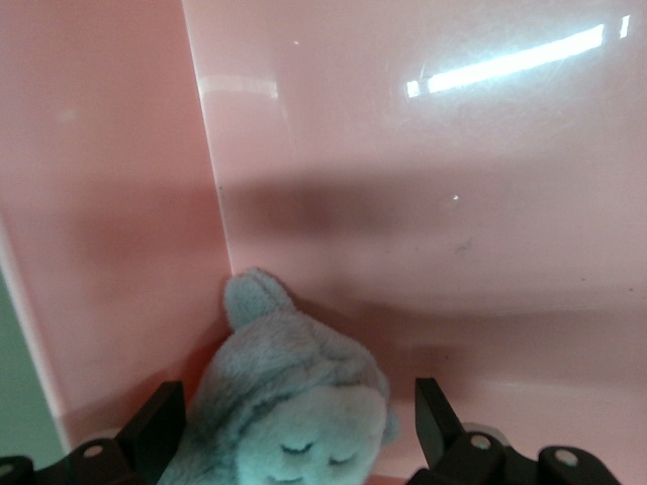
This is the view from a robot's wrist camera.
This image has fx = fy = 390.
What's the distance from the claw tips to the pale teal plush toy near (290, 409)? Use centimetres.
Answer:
Around 3.0 centimetres, I'd say.
